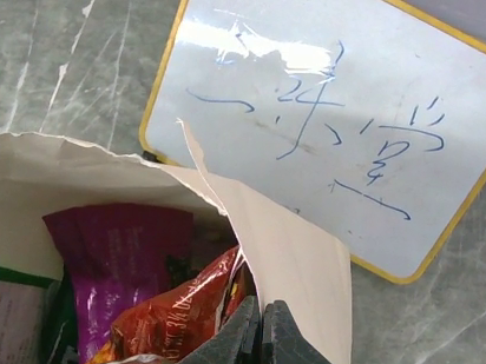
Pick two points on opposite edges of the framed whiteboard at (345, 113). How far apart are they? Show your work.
True size ≈ 29.8 cm
Edge pixels: (174, 23), (481, 185)
Size in pixels = √((481 - 174)² + (185 - 23)²) = 347 px
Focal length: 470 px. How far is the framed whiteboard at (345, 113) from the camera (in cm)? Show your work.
Depth = focal length · true size / size in pixels = 470 · 29.8 / 347 = 40.4 cm
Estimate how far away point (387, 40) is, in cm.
37.0
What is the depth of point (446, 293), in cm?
46.4
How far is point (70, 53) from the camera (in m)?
0.494
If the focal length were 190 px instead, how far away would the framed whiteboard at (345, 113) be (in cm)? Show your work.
Depth = focal length · true size / size in pixels = 190 · 29.8 / 347 = 16.3 cm
